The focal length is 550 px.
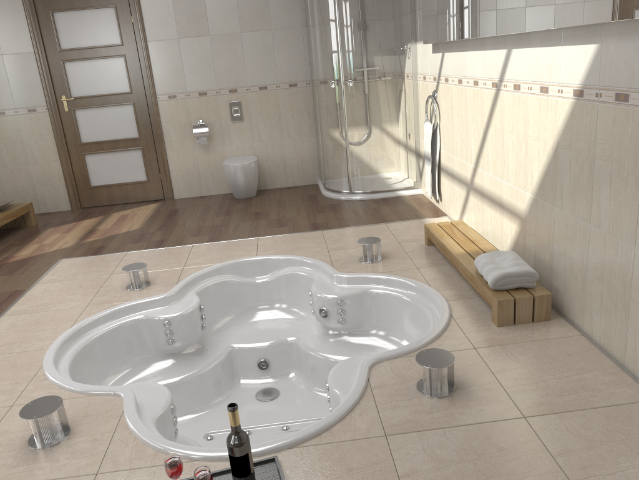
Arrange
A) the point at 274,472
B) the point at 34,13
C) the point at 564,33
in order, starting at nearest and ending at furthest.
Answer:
1. the point at 274,472
2. the point at 564,33
3. the point at 34,13

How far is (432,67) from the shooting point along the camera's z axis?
4.37m

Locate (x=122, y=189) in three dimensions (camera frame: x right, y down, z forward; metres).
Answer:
(-2.06, -0.53, 5.79)

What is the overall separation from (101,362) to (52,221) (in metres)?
2.83

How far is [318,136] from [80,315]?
309 centimetres

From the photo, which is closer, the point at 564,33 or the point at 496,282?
the point at 564,33

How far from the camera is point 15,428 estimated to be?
2.18 meters

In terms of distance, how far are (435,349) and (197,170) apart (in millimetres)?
4137

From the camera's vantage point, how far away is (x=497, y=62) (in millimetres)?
3109

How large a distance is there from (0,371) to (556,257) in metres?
2.71

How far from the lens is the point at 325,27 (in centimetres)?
479

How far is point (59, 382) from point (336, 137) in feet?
10.9

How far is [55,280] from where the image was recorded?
12.3 feet

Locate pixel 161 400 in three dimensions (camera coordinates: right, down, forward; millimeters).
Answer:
(-672, 683, 2362)

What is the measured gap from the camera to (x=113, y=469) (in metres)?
1.90

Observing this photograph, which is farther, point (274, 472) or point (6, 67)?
point (6, 67)

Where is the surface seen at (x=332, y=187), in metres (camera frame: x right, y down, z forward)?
(0.12, -0.50, 5.30)

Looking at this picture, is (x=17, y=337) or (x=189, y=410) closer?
(x=17, y=337)

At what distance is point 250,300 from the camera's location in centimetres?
380

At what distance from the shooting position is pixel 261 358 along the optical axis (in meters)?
3.49

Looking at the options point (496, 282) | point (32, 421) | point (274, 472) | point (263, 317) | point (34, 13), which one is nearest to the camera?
point (274, 472)

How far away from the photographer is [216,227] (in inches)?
184

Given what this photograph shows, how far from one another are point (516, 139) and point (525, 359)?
124cm
